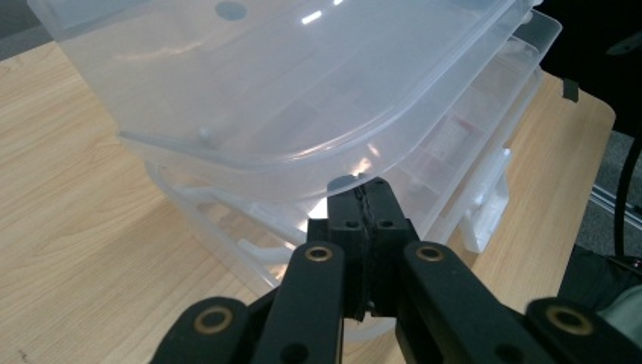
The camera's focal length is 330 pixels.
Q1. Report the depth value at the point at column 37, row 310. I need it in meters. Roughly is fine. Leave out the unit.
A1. 0.24

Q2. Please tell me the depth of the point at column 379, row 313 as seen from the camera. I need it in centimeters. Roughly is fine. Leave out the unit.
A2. 8

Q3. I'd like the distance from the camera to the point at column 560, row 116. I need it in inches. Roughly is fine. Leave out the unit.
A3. 17

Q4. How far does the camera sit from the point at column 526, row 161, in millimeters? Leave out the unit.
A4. 383

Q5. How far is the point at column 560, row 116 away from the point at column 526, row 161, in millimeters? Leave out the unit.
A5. 114

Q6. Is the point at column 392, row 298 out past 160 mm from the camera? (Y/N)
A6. N

